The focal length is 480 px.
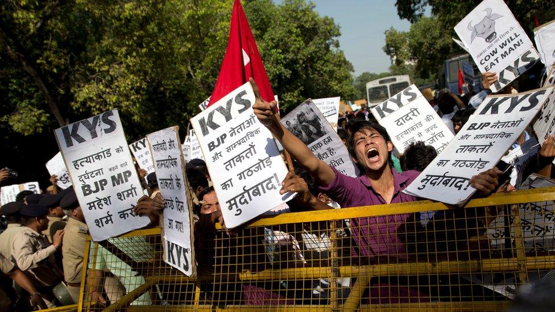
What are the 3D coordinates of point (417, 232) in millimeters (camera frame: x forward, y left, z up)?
(2740, -802, -436)

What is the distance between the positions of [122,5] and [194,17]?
6.21 meters

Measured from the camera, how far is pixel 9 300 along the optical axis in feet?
14.8

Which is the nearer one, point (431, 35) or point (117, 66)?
point (117, 66)

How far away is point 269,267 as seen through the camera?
10.5ft

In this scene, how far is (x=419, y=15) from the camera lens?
62.7 feet

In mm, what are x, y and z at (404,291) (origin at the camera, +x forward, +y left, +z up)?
(2852, -756, -805)

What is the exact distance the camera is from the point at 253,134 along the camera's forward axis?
3100 millimetres

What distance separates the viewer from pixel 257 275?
314cm

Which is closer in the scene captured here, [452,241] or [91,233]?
[452,241]

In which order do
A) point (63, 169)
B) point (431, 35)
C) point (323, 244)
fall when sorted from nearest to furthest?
point (323, 244) < point (63, 169) < point (431, 35)

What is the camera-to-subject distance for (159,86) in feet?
76.7

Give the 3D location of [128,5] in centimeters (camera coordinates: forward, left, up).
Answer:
(1295, 402, 406)

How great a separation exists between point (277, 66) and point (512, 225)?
93.1 feet

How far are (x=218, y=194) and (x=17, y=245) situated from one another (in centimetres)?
300

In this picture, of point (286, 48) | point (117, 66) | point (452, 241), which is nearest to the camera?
point (452, 241)

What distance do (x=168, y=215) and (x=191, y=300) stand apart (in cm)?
60

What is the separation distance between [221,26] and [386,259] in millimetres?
19250

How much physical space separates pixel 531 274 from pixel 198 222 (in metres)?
2.13

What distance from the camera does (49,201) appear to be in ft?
20.5

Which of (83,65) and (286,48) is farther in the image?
(286,48)

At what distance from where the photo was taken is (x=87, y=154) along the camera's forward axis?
366cm

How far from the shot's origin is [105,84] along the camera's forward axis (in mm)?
13664
